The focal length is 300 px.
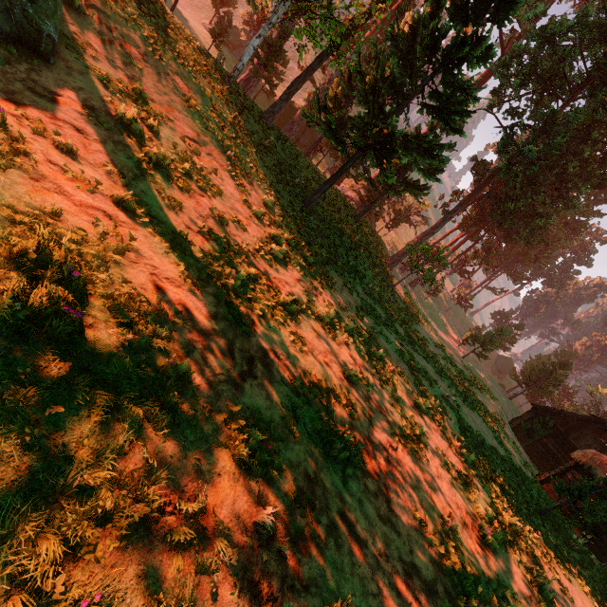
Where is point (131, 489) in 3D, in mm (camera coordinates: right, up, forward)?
(-1525, -1651, 2689)

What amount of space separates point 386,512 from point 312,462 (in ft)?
7.50

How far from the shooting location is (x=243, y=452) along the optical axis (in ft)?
12.7

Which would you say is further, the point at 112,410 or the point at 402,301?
the point at 402,301

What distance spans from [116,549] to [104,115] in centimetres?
961

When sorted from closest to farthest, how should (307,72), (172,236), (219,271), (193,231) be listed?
(172,236), (219,271), (193,231), (307,72)

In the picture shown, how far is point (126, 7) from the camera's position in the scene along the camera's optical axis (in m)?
11.1

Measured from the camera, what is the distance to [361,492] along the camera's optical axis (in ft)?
19.4

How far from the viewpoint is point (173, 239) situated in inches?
274

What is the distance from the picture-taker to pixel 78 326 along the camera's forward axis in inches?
129

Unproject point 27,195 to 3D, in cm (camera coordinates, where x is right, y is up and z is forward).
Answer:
(-389, 152, 428)

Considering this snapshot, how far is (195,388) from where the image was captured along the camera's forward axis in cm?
421

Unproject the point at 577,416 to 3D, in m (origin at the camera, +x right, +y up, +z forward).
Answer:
(24.12, -9.99, 26.75)

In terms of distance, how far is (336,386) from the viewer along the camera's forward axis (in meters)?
8.17

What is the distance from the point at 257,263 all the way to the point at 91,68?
7.07 m

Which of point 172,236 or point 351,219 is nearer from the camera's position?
point 172,236

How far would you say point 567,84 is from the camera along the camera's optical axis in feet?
84.5

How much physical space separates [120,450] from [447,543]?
25.1ft

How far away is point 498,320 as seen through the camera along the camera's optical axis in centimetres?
6500

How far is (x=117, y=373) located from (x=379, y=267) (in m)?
27.3

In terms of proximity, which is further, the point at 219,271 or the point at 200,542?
the point at 219,271

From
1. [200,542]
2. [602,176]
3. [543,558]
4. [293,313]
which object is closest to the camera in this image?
[200,542]

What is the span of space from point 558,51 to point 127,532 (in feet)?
133
